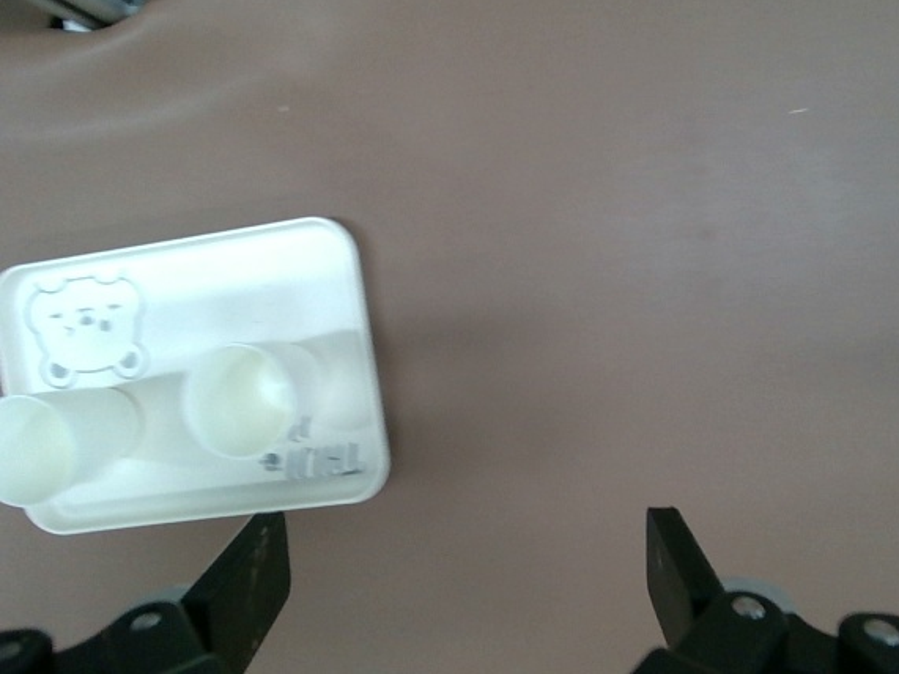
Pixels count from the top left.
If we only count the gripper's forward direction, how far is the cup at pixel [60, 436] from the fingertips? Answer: I'd say 24.0 cm.
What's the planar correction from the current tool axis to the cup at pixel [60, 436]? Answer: You'd move 28.8 cm to the left and 6.1 cm down.
